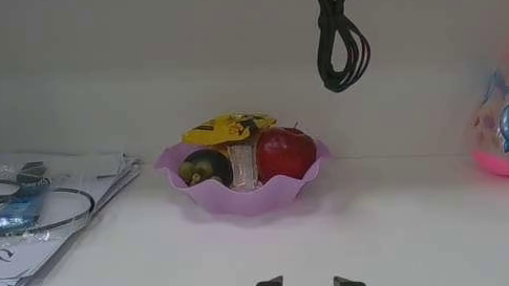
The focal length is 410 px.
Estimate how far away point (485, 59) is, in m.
0.590
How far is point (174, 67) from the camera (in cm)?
58.9
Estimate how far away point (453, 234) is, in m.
0.449
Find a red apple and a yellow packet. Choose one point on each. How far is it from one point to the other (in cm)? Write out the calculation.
Red apple: at (284, 152), depth ≈ 50.3 cm
Yellow packet: at (233, 126), depth ≈ 51.8 cm
Difference across the image ≈ 7.3 cm
Depth difference = 51.8 − 50.3 = 1.5 cm
Straight-line distance = √(difference across the image² + depth difference²) = √(7.3² + 1.5²) = 7.5 cm
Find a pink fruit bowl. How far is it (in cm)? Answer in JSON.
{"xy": [281, 189], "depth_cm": 46.6}
